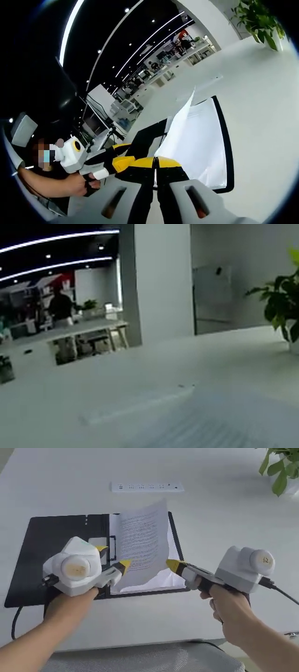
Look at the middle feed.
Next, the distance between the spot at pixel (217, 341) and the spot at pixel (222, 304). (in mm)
Best guess: 2486 mm.
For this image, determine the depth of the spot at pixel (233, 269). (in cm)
Looks like 326.7 cm.
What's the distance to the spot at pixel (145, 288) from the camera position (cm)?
Roughly 285.7 cm.
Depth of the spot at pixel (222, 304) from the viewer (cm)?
339.0 cm from the camera.
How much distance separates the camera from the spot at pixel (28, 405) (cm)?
Maybe 61.5 cm.
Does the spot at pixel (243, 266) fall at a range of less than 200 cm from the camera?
no
